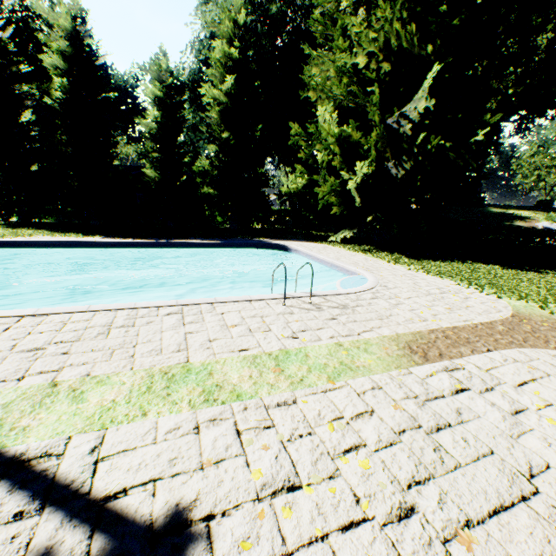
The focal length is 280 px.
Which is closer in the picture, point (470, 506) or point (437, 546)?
point (437, 546)

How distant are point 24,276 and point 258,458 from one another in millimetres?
15999

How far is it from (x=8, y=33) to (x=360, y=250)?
82.6 feet

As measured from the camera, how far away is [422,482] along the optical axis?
239 centimetres

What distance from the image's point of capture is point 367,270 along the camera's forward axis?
35.4ft

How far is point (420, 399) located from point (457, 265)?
11.4 meters

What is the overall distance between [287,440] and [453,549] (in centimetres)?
141

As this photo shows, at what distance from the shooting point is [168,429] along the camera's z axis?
278 centimetres

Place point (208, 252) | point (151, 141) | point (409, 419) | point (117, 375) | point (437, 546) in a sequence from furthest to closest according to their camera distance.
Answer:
1. point (151, 141)
2. point (208, 252)
3. point (117, 375)
4. point (409, 419)
5. point (437, 546)

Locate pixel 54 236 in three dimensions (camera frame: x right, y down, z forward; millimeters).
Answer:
(-11731, -2164, 14578)

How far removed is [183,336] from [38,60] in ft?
137

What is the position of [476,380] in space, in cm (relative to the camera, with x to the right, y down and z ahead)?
(280, 145, 392)

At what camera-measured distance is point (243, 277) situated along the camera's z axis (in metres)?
16.8

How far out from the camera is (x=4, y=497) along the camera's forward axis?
6.83ft

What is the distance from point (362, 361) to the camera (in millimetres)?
4254

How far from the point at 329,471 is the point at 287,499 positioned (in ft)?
1.51

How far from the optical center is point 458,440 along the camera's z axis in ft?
9.40

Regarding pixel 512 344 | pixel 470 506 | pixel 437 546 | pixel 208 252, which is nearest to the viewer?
pixel 437 546

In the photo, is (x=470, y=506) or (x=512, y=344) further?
(x=512, y=344)

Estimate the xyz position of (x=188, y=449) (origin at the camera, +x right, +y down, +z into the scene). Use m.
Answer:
(-0.82, 1.59, 2.57)

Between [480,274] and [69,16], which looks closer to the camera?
[480,274]

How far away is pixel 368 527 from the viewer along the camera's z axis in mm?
2023

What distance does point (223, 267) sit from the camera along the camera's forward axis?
1644cm
